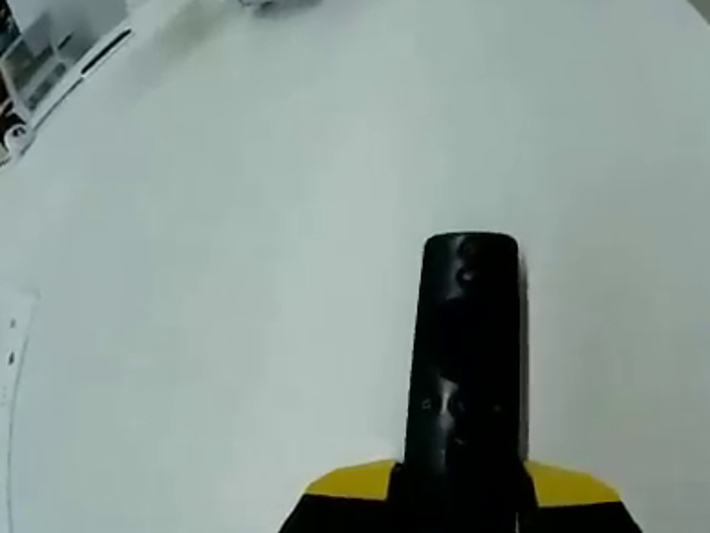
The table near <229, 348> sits 16.8 cm from the camera.
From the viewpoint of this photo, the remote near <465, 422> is 10.3 cm away.
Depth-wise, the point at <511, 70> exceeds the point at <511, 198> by 4.8 cm.
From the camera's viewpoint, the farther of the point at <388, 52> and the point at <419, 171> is the point at <388, 52>.
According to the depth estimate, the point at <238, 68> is 29.9 cm from the camera.
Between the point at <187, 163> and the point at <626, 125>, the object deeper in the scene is the point at <187, 163>.
